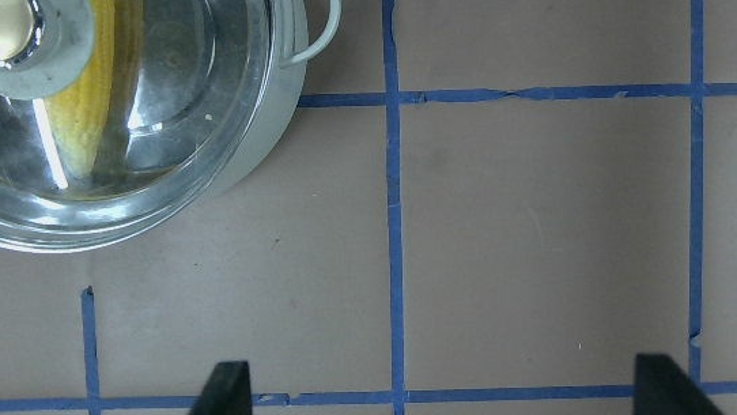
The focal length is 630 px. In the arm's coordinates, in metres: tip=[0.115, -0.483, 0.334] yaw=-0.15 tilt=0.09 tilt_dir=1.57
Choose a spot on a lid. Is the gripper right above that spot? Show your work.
Lid: at (173, 87)
Going straight down, the gripper lands at: (415, 216)
Gap right in the image ≈ -0.168 m
Gap up in the image ≈ 0.099 m
Image right, in the arm's axes = (cos(yaw), sin(yaw)) = (cos(-0.15), sin(-0.15)) = (0.989, -0.149)
Image up, in the arm's axes = (-sin(yaw), cos(yaw)) = (0.149, 0.989)
Move = gap right * image right + gap up * image up = -0.168 * (0.989, -0.149) + 0.099 * (0.149, 0.989) = (-0.151, 0.123) m
Goal = tip + move = (0.115, -0.483) + (-0.151, 0.123) = (-0.036, -0.360) m
Distance to move = sqrt((-0.151)^2 + 0.123^2) = 0.195 m
Lined up (within 0.02 m)? 0.195 >= 0.02, so no
